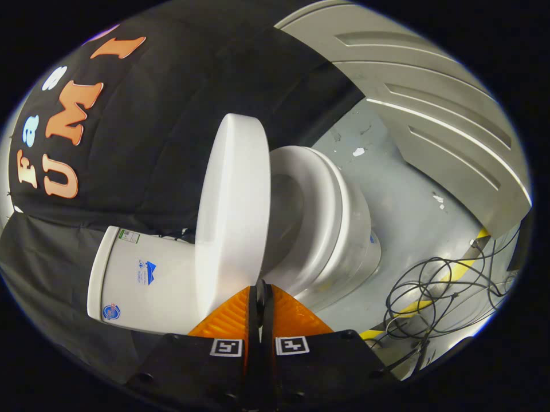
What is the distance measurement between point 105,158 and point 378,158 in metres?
1.32

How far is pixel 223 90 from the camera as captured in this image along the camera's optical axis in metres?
0.69

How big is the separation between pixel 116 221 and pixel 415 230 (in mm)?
1595

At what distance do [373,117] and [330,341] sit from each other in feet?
3.17

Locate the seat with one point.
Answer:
(321, 200)

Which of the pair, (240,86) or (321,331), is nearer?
(321,331)

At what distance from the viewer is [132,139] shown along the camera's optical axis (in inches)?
26.72

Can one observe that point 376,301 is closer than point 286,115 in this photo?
Yes

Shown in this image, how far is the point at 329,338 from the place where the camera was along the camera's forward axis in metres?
0.06

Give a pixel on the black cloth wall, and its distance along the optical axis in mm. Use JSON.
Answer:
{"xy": [162, 114], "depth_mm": 666}

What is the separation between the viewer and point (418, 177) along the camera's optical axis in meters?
0.50

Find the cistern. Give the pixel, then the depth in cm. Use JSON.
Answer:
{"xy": [145, 280], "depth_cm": 39.0}

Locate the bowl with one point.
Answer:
(346, 240)

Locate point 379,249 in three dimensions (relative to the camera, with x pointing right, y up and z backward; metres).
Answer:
(0.346, -0.156, -0.533)

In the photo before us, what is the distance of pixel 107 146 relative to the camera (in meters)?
0.62

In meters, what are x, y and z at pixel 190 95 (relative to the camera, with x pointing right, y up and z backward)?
(-0.370, 0.593, -0.653)

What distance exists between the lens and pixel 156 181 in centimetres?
91.3

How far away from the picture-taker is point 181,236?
4.265ft

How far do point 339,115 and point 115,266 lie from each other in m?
1.28

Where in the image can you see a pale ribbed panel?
(432,103)

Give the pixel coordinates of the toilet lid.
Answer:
(234, 212)

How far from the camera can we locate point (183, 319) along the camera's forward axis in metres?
0.36

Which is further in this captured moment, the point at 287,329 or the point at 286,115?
the point at 286,115
